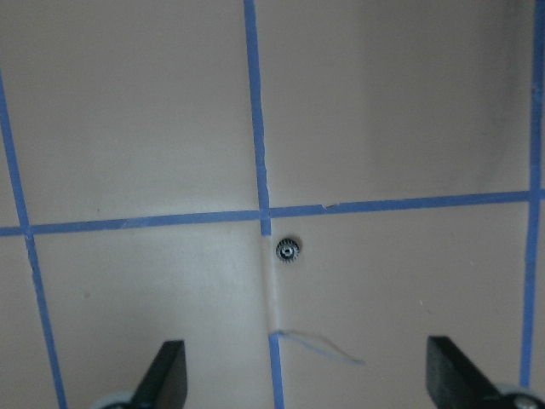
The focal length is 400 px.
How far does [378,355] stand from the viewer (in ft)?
1.30

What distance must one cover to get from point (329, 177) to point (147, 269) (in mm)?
201

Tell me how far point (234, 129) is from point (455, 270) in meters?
0.25

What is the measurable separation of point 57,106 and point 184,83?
0.406ft

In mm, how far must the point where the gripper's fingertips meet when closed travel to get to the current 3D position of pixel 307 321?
243

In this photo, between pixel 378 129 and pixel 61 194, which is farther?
pixel 61 194

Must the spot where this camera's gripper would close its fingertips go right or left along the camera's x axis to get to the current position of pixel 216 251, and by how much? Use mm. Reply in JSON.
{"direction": "left", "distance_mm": 68}

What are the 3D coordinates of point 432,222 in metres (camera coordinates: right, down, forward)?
(0.146, 0.017, 0.367)

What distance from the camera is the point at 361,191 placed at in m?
0.37

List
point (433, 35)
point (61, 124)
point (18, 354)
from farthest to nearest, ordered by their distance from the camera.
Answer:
point (18, 354) > point (61, 124) > point (433, 35)

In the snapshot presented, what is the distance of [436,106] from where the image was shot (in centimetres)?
34.7

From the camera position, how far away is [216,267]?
0.39 meters

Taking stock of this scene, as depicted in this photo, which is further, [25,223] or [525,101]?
[25,223]

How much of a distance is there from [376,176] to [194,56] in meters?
0.20

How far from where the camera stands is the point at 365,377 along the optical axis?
402 mm

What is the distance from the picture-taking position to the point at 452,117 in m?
0.35

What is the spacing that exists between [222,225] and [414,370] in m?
0.24

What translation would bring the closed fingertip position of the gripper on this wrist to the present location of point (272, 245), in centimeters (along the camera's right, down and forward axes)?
(-1.3, -1.8, 22.2)

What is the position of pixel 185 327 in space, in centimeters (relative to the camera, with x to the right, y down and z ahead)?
(-9.1, 12.6, 40.5)

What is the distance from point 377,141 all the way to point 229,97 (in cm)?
13.9

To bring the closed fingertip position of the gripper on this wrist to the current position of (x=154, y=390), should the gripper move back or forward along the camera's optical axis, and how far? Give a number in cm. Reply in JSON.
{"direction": "back", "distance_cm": 4.8}

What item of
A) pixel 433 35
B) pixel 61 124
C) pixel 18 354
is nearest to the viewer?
pixel 433 35

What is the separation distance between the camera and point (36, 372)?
42.9cm

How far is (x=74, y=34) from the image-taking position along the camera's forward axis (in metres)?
0.36

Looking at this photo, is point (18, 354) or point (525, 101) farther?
point (18, 354)

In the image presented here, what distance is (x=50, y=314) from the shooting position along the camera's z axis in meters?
0.41

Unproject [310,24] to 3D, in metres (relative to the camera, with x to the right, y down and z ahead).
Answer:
(0.031, -0.155, 0.341)
